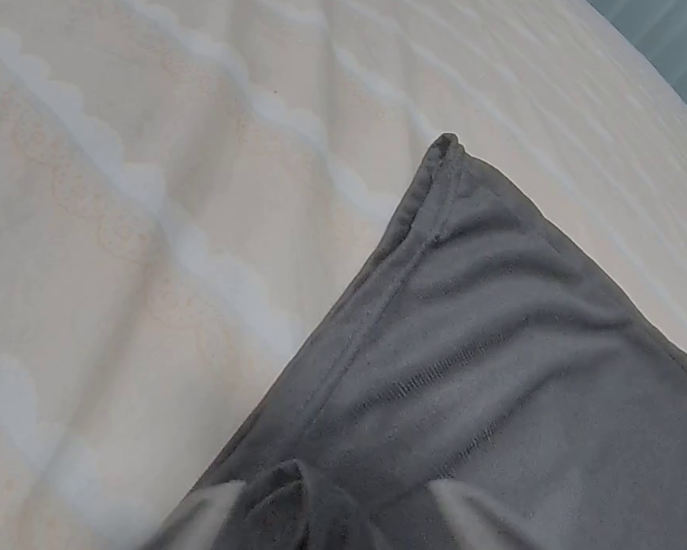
How far is the point at (507, 23) from me, looking through this camera?
It's roughly 39.6 centimetres from the lens.
Estimate the distance from the camera to the point at (42, 430).
Maybe 9.4 centimetres.
From the camera's point of view, which is nearer: the point at (509, 92) or the point at (129, 117)?
The point at (129, 117) is closest.
The point at (384, 324) and the point at (151, 422): which is further from the camera?
I'd go with the point at (384, 324).
What is the distance between the camera and the point at (196, 128)?
About 16.1 centimetres.
Can you estimate how far the point at (129, 117) is from the point at (509, 92)?
My estimate is 28.1 centimetres.
